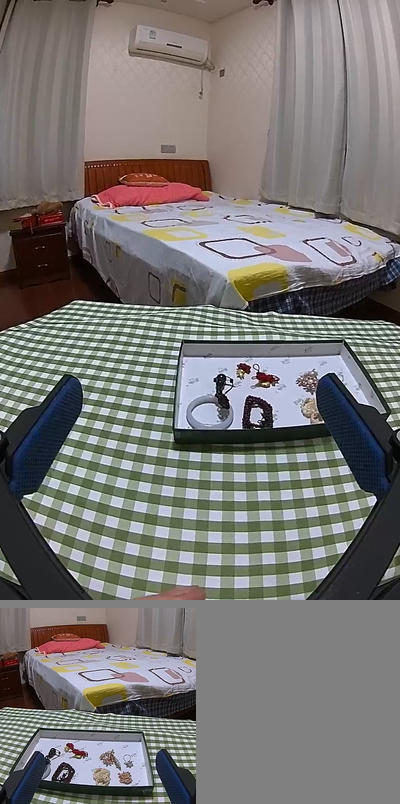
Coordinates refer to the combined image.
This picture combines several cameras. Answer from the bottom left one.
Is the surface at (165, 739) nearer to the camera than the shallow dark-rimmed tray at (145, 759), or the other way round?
the shallow dark-rimmed tray at (145, 759)

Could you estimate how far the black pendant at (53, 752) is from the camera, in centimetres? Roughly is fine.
about 47 cm

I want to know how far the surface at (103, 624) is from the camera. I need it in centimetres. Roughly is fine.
about 286 cm

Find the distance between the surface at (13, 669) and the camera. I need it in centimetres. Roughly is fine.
about 207 cm

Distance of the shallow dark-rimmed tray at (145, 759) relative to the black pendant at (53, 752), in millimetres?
about 257 mm

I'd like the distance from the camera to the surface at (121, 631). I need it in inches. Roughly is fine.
about 102 in

